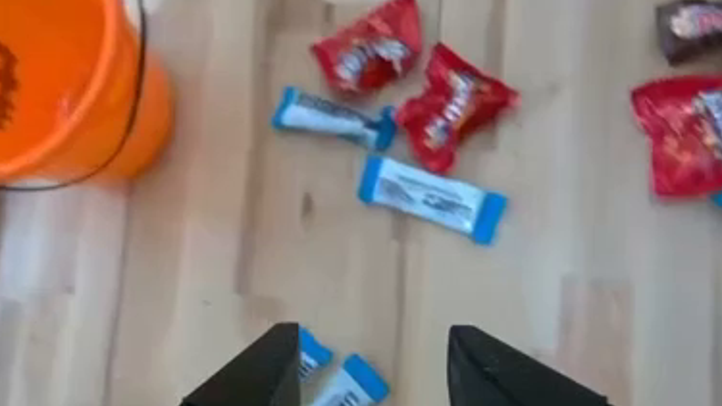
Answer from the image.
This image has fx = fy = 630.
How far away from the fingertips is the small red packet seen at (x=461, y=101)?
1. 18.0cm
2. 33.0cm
2. 33.0cm
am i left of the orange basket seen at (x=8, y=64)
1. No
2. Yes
1. No
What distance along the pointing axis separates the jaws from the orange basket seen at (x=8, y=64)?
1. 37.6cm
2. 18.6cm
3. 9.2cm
1. 37.6cm
